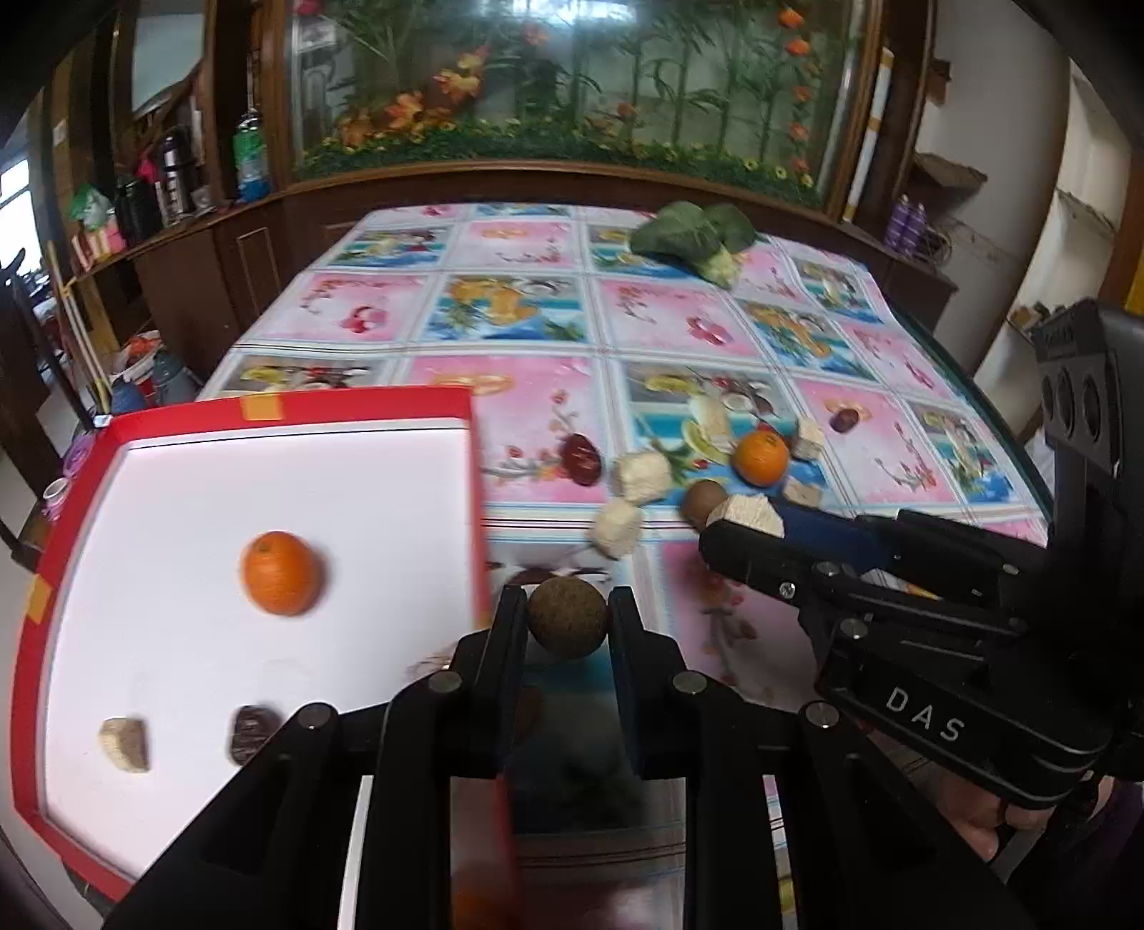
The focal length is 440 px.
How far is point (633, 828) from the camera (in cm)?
12.2
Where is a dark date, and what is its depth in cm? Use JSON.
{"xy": [251, 732], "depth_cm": 10.6}
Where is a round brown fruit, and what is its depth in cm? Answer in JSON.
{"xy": [568, 617], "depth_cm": 11.4}
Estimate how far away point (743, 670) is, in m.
0.166
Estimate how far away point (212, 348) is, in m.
1.114
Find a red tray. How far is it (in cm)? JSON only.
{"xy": [284, 410], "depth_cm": 20.6}
